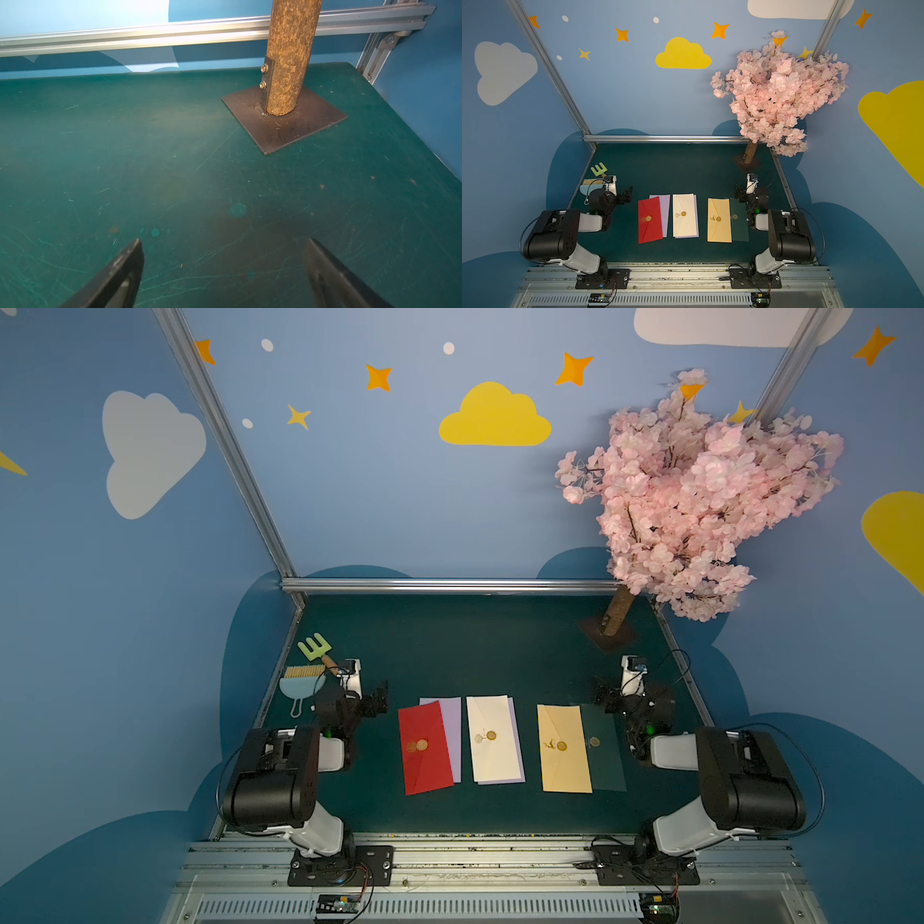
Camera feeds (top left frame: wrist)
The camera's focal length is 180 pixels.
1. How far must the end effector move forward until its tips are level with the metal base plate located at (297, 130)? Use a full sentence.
Along the tool axis, the metal base plate located at (297, 130) sits beyond the tool tip by 7.4 inches.
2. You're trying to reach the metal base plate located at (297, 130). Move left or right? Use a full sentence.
With respect to the fingers, the metal base plate located at (297, 130) is located on the right.
